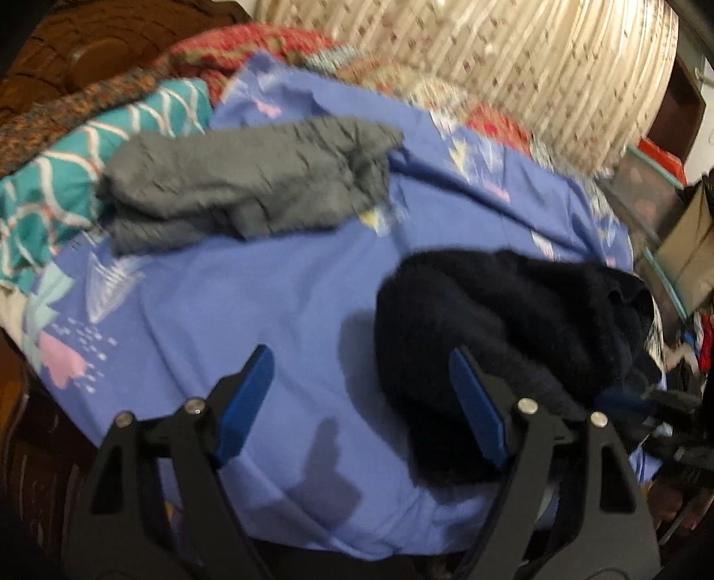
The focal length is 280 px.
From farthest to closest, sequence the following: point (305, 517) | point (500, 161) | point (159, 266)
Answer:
1. point (500, 161)
2. point (159, 266)
3. point (305, 517)

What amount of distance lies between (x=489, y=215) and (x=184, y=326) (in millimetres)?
605

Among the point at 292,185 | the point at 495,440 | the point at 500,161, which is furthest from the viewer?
the point at 500,161

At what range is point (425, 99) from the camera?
0.585 meters

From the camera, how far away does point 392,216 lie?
0.432 meters

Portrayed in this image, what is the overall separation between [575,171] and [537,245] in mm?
466

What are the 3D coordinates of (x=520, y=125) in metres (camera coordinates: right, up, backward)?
(0.574, 0.572, -0.746)

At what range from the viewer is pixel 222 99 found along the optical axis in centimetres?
46.7

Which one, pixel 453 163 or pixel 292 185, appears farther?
pixel 453 163

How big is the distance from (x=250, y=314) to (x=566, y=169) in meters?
0.987

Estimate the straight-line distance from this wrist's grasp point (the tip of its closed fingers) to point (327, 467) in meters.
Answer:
0.113

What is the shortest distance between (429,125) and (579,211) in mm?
504

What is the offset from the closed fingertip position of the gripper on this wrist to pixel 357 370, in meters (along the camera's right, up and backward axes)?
(-0.002, -0.042, -0.108)

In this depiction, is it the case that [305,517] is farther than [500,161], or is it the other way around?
[500,161]

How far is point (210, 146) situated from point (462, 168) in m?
0.530

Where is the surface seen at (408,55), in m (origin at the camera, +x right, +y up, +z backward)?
(0.216, 1.037, -0.916)

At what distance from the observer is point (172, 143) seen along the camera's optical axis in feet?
0.916

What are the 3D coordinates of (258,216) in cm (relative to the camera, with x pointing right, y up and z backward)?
(-12.2, 8.2, -30.8)

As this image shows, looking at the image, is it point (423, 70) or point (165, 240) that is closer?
point (165, 240)

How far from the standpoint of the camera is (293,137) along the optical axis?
1.175ft

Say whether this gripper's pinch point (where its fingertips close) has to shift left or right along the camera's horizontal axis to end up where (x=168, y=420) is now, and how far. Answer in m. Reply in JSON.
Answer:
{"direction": "left", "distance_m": 0.057}

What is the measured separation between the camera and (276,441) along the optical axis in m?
0.177

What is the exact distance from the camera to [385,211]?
443 mm

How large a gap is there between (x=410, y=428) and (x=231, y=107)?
675 mm

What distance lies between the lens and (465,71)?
93.7 cm

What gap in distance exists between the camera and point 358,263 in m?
0.335

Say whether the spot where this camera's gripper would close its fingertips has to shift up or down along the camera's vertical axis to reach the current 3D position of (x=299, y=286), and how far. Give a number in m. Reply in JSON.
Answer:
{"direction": "up", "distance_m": 0.033}
